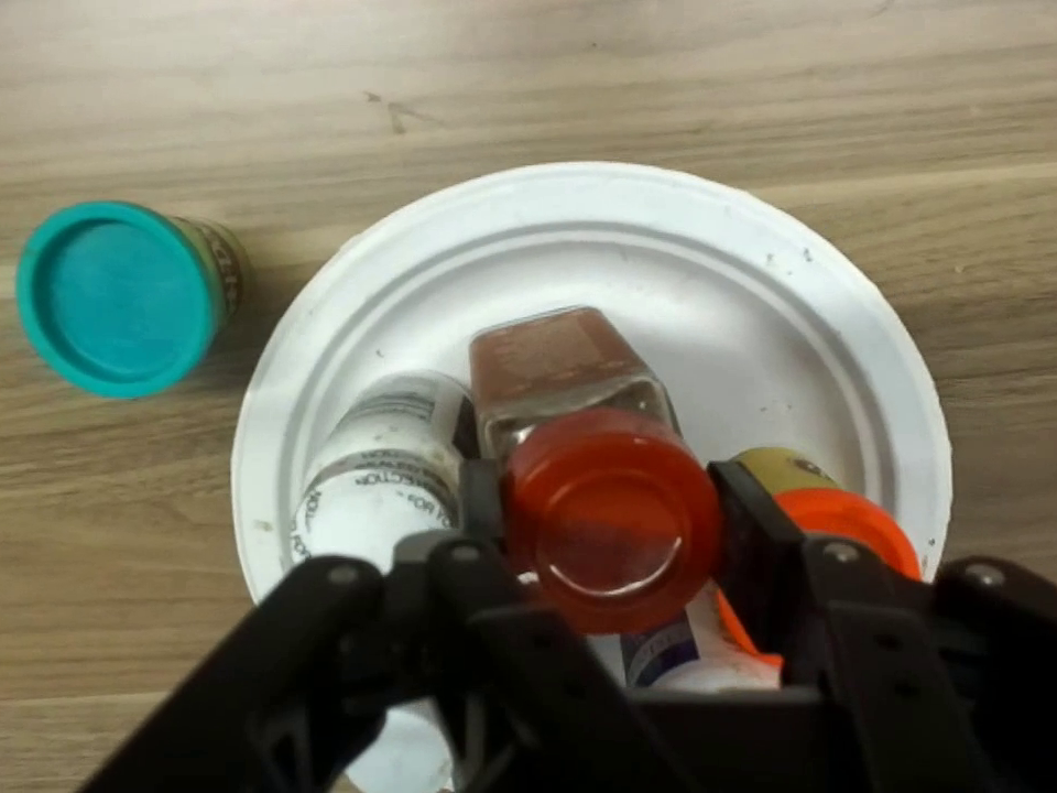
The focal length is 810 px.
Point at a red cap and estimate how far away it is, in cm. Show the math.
Position in the image: (613, 532)
Edges: (530, 433), (690, 599)
Span in pixels = √((690 - 530)² + (599 - 433)²) = 231 px
True span ≈ 4.4 cm
Distance from the camera = focal length × true span / span in pixels = 810 × 4.4 / 231 = 15.4 cm
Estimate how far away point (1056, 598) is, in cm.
11.3
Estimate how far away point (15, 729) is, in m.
0.316
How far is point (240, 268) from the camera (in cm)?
24.4
